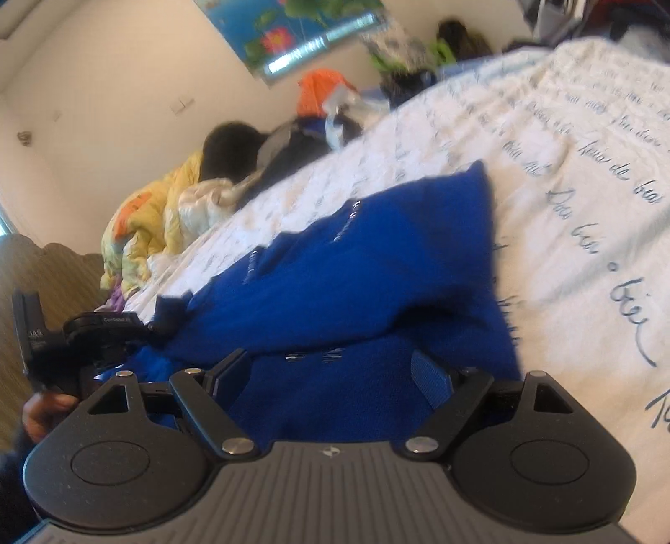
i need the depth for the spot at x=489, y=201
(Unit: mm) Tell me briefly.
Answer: The camera is separated from the spot at x=489, y=201 by 206 mm.
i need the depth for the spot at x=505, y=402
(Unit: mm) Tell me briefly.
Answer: The camera is separated from the spot at x=505, y=402 by 79 mm.
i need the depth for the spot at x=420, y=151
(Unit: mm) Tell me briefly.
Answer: The camera is separated from the spot at x=420, y=151 by 368 mm.
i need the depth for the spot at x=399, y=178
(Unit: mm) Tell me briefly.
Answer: The camera is separated from the spot at x=399, y=178 by 339 mm.
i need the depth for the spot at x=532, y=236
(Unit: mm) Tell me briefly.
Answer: The camera is separated from the spot at x=532, y=236 by 166 mm.
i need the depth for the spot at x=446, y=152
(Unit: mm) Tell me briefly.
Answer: The camera is separated from the spot at x=446, y=152 by 320 mm.
